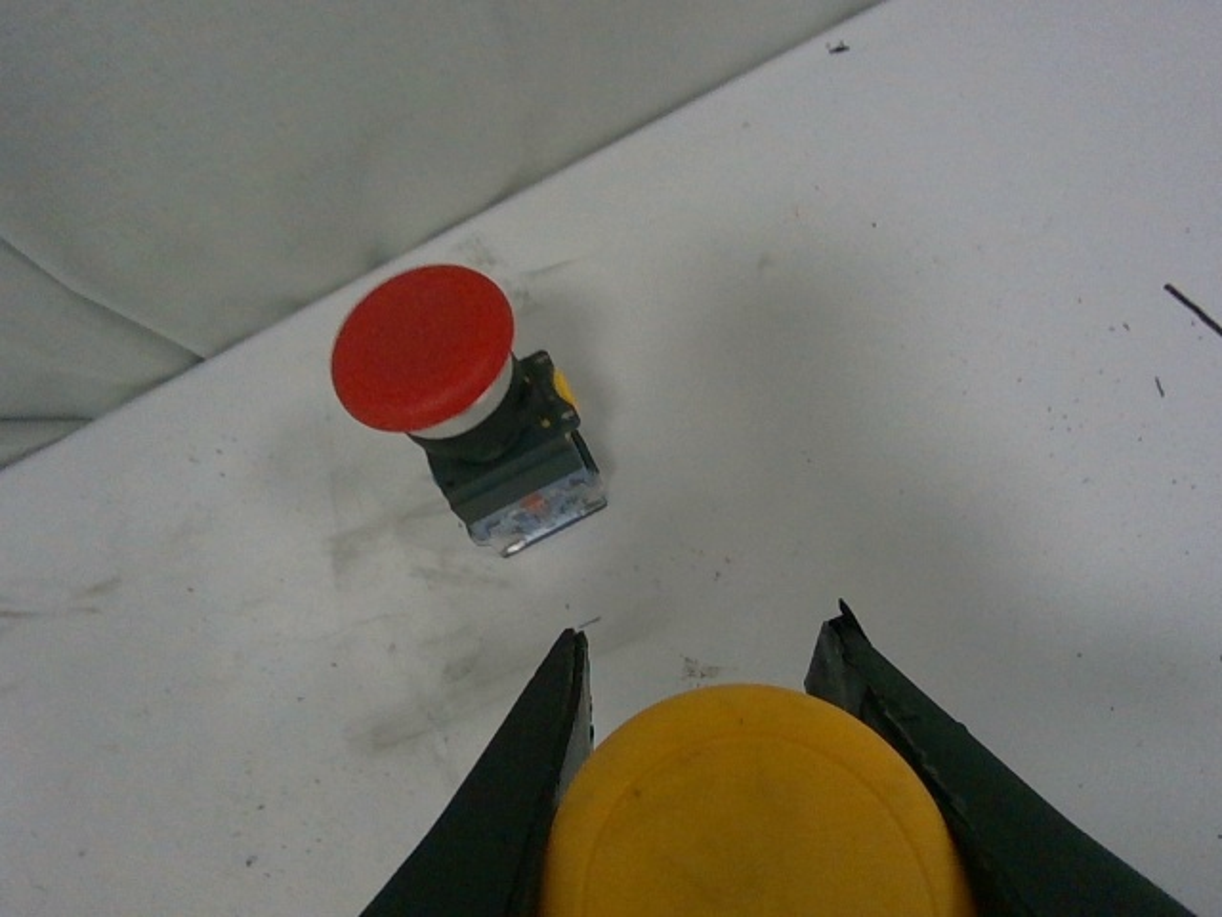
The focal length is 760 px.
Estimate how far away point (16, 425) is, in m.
0.248
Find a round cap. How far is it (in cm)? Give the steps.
Position in the image: (426, 342)
Edges: (354, 415), (490, 279)
Span in the image = sqrt((490 - 354)**2 + (415 - 279)**2) = 192 px
Real span ~ 3.8 cm
Distance from the camera = focal length * real span / span in the image = 760 * 3.8 / 192 = 15.0 cm
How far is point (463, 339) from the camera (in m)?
0.148
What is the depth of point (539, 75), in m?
0.226
